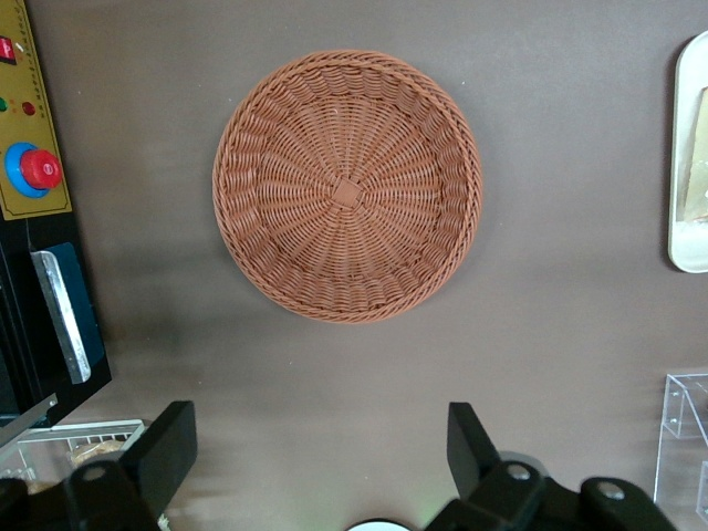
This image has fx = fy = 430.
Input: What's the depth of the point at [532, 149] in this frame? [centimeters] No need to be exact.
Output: About 49 cm from the camera.
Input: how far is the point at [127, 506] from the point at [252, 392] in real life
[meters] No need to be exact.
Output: Somewhere around 0.53 m.
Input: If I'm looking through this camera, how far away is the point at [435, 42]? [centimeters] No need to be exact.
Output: That's 46 cm.
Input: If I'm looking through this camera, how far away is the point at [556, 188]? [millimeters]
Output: The point at [556, 188] sits about 500 mm away.
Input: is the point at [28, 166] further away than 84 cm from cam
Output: No
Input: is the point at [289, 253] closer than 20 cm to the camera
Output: No
